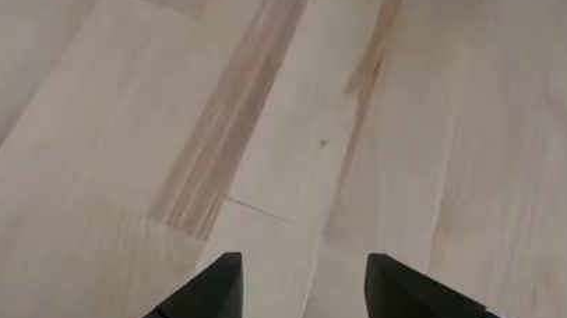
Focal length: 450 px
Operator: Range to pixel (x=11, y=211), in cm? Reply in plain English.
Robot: Relative to the camera, pixel (x=11, y=211) sits at a depth of 17.7 cm.
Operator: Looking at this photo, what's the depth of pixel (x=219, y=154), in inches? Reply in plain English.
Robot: Pixel (x=219, y=154) is at a depth of 8.1 in.
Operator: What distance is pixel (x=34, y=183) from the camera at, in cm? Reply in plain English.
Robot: From the lens, pixel (x=34, y=183) is about 18.3 cm away.
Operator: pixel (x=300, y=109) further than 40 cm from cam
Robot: No
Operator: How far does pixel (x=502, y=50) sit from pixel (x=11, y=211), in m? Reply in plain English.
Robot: The 3D distance between pixel (x=11, y=211) and pixel (x=502, y=50) comes to 0.262 m.
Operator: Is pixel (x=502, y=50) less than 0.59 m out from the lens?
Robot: Yes
